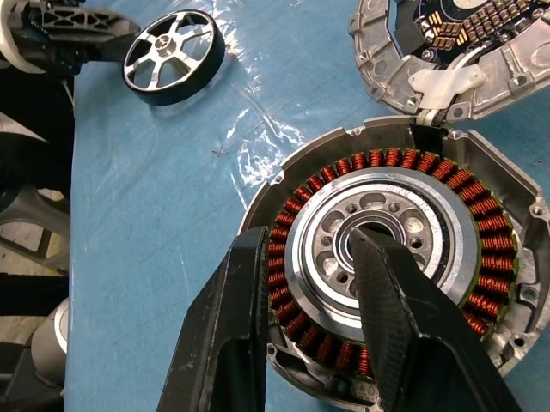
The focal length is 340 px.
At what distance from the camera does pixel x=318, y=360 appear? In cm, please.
10.3 cm.
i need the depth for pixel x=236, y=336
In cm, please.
Pixel x=236, y=336 sits about 5.8 cm away.
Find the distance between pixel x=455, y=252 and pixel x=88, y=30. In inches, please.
~12.3 in
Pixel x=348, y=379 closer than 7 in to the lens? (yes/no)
yes
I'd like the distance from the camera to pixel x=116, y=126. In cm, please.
About 30.0 cm from the camera.
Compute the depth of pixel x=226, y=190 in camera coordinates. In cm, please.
It's 20.3 cm away.
